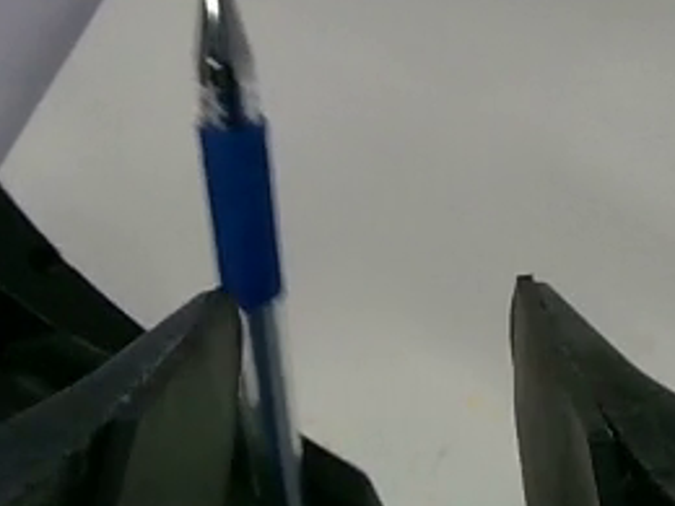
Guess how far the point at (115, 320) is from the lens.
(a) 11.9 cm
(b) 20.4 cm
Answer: b
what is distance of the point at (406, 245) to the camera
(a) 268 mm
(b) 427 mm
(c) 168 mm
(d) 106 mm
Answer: b
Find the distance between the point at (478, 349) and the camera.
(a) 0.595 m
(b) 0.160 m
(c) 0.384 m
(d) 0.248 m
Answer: c
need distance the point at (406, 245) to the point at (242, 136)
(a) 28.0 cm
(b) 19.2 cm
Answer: a
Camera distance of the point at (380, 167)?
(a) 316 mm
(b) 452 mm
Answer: b
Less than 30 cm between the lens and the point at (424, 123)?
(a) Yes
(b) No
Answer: b
